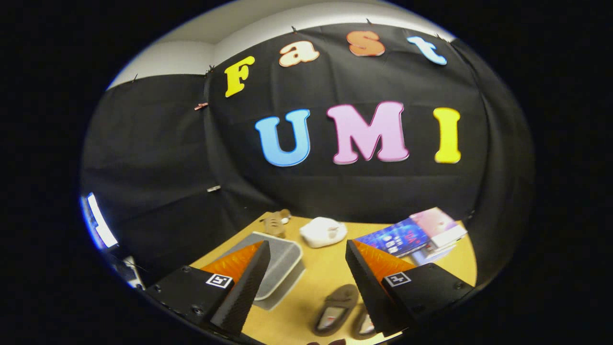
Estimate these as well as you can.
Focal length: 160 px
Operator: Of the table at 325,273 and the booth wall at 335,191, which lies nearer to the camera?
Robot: The table is nearer.
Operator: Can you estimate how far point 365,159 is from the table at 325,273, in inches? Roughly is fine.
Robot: Roughly 23 in.
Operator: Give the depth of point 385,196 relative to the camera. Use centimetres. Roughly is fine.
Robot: 72 cm, roughly.
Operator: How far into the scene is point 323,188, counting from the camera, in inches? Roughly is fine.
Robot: Roughly 33 in from the viewpoint.
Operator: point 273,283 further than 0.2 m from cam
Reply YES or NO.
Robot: YES
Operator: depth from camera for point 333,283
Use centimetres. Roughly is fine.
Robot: Depth: 40 cm.
